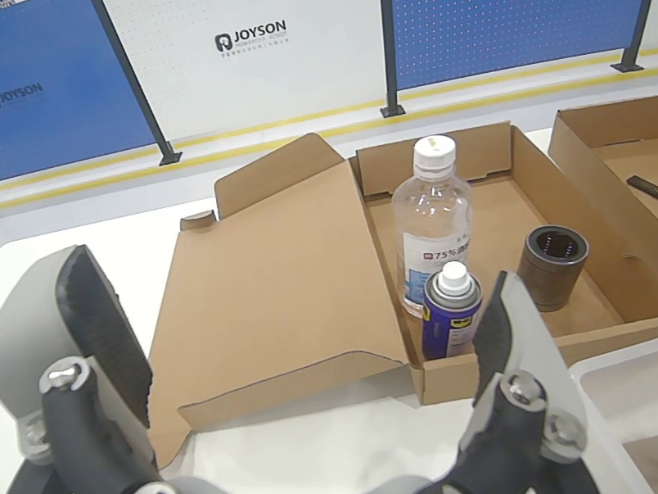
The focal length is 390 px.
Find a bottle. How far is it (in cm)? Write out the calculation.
Position in the image: (433, 202)
Opposite edges: (397, 228), (470, 223)
Size in pixels = √((470 − 397)² + (228 − 223)²) = 73 px
Real size ≈ 5.9 cm
Distance = focal length × real size ÷ size in pixels = 390 × 5.9 ÷ 73 = 31.5 cm
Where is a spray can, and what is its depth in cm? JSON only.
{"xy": [452, 292], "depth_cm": 29.3}
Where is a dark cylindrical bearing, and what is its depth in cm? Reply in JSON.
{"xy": [553, 251], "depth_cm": 35.8}
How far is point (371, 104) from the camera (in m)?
2.444
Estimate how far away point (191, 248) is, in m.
0.544
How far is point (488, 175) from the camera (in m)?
0.533
